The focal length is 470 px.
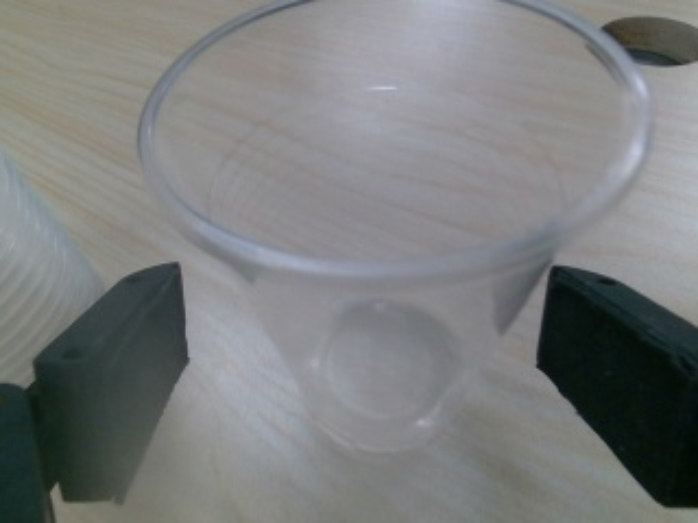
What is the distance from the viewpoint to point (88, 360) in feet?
0.202

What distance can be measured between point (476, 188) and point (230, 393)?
0.118 m

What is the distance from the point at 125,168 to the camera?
0.208m

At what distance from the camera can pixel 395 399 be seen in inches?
5.26

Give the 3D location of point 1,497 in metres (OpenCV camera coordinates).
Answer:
(-0.035, 0.024, 0.045)

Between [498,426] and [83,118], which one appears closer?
[498,426]

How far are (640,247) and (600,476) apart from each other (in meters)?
0.081

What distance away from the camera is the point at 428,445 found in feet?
0.416

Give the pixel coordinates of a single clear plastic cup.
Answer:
(393, 229)

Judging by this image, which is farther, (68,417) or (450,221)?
(450,221)

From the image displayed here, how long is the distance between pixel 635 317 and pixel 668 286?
0.093m

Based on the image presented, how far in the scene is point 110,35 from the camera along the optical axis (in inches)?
11.63

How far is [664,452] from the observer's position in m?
0.072

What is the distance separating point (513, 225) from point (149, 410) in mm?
139

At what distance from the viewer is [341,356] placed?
0.465 feet

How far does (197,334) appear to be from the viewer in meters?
0.152

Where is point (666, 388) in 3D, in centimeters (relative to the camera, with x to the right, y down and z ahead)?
(4.6, 1.8, 7.1)

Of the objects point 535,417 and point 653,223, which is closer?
point 535,417
